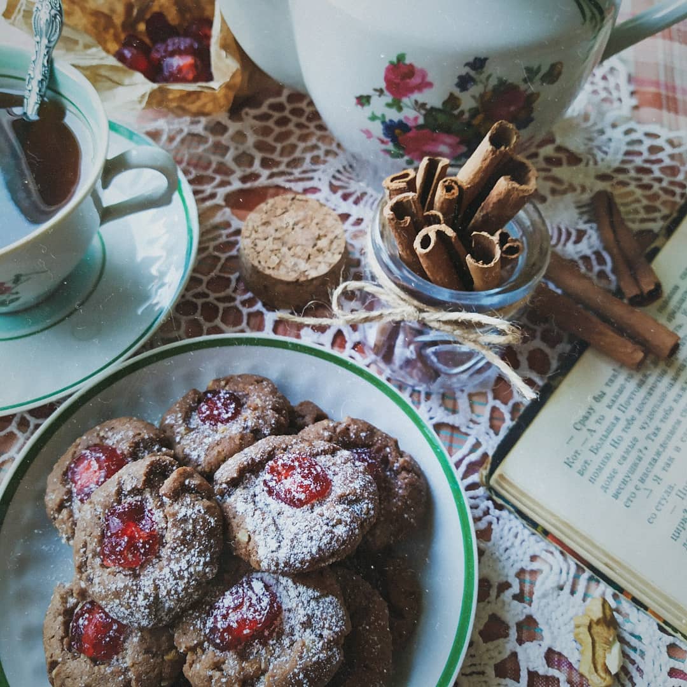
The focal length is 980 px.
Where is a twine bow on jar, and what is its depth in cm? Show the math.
Location: (429, 318)
Endpoints: (279, 314), (518, 343)
Apparent span = sqrt((518 - 279)**2 + (343 - 314)**2) = 241 px
Real span ~ 8.3 cm
Distance = focal length * real span / apparent span = 980 * 8.3 / 241 = 33.8 cm
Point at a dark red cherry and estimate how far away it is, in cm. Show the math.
Location: (243, 615)
Endpoints: (212, 644), (271, 589)
Apparent span = sqrt((271 - 212)**2 + (644 - 589)**2) = 81 px
Real span ~ 2.5 cm
Distance = focal length * real span / apparent span = 980 * 2.5 / 81 = 30.2 cm
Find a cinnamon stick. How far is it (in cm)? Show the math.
Location: (612, 308)
Endpoints: (549, 264), (675, 351)
Apparent span = sqrt((675 - 549)**2 + (351 - 264)**2) = 153 px
Real span ~ 6.1 cm
Distance = focal length * real span / apparent span = 980 * 6.1 / 153 = 39.1 cm
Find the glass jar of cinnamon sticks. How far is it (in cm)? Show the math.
Location: (432, 343)
Endpoints: (376, 360), (548, 232)
Apparent span = sqrt((548 - 376)**2 + (360 - 232)**2) = 214 px
Real span ~ 7.6 cm
Distance = focal length * real span / apparent span = 980 * 7.6 / 214 = 34.8 cm
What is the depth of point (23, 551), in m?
0.331
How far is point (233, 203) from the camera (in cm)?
41.0
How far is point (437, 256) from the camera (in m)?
0.320
